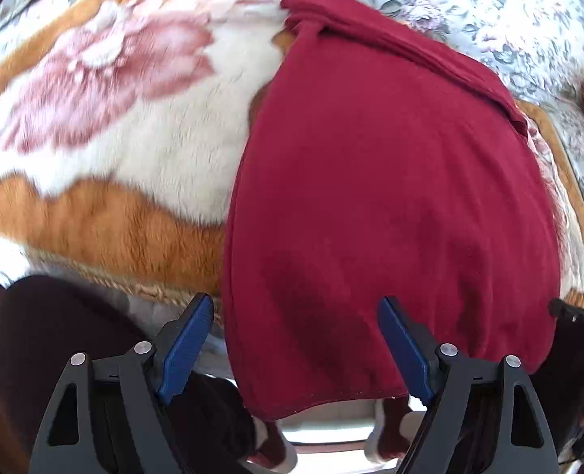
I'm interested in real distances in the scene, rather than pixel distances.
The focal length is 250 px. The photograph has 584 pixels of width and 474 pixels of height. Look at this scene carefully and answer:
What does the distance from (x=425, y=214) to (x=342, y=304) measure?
75 millimetres

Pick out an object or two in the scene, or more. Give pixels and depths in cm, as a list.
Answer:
- dark red garment [392,198]: 13.4 cm
- plush flowered blanket [128,141]: 12.3 cm

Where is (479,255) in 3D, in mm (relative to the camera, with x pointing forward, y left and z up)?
(133, -125, -12)

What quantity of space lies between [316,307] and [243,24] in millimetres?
274

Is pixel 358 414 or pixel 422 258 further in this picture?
pixel 358 414

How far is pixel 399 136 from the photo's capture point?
0.151 metres

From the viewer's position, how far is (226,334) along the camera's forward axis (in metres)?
0.104

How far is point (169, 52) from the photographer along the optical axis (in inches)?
6.01

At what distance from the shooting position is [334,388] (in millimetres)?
109

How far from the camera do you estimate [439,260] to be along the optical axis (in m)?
0.130

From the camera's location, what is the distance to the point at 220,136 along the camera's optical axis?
0.444ft

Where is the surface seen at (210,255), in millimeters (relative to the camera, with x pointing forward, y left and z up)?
(121, 41, -9)

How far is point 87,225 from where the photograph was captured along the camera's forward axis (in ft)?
0.352

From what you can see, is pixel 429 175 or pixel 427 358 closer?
pixel 427 358

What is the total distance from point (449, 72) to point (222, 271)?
0.327 metres

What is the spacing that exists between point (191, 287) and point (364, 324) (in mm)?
88

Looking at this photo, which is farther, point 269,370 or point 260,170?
point 260,170

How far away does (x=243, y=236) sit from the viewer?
0.114 m
